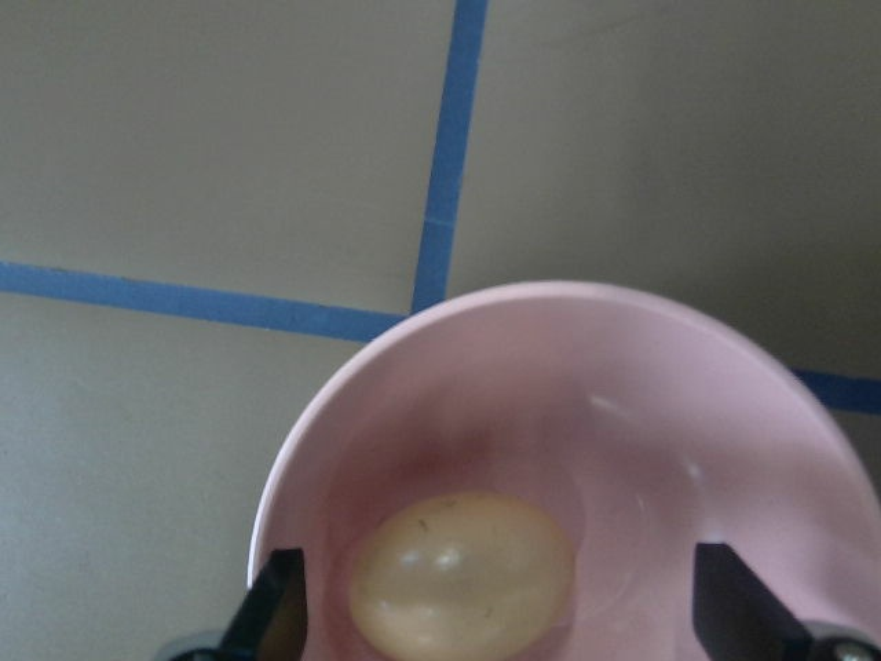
whats the distance to the egg from the gripper fingers

about 9 millimetres

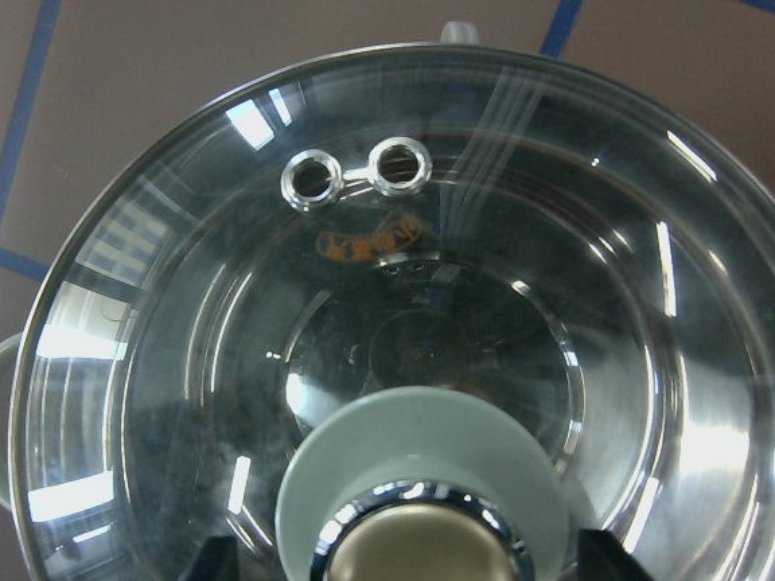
whats the distance to the pot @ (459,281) from the gripper fingers

about 131 millimetres

